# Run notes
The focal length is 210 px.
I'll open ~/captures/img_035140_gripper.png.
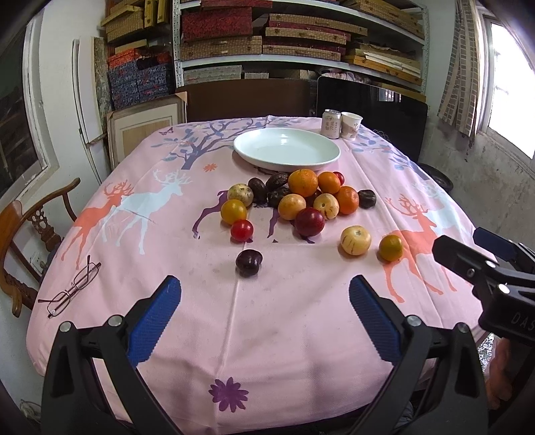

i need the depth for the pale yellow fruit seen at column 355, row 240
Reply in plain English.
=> The camera is 0.243 metres from the pale yellow fruit seen at column 355, row 240.
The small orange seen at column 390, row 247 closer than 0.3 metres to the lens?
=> yes
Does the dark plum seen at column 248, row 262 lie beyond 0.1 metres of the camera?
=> yes
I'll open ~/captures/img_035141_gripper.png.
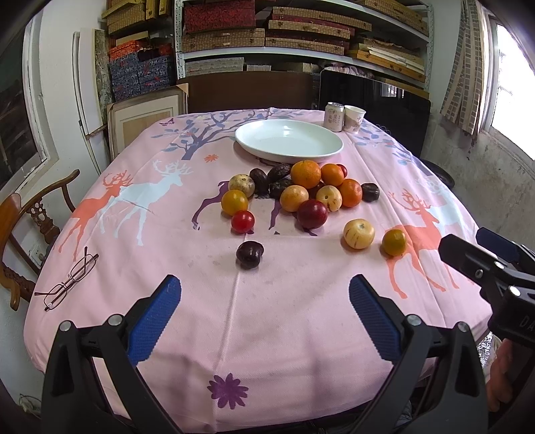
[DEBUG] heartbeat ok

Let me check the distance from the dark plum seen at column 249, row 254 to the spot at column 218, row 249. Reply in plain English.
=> I get 0.050 metres.
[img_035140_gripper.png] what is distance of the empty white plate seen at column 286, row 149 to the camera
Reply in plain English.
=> Somewhere near 0.507 metres.
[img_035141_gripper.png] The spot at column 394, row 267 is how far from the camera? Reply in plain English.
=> Depth: 0.228 metres.
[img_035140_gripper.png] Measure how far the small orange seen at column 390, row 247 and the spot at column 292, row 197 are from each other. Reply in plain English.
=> Around 0.156 metres.
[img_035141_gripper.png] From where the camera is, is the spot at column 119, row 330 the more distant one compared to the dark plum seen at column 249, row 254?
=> no
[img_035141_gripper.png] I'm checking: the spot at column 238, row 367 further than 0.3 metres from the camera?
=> no
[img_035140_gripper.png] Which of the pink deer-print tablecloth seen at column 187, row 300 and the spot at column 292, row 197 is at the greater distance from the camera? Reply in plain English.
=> The spot at column 292, row 197, it's more distant.
